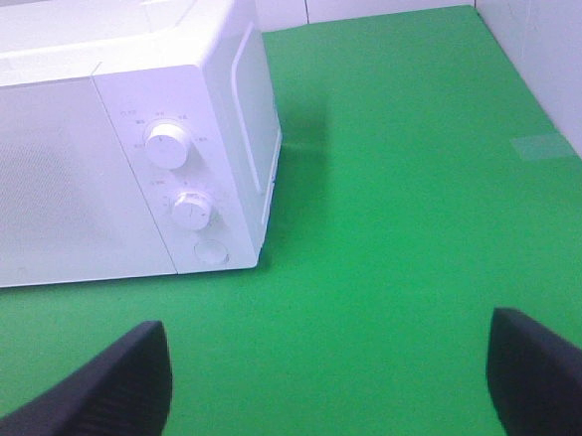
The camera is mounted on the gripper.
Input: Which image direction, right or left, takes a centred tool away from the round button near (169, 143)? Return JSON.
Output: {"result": "right"}
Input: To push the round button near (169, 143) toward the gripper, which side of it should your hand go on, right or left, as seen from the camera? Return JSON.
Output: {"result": "left"}
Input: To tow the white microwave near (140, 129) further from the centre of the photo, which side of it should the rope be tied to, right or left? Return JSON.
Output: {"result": "left"}
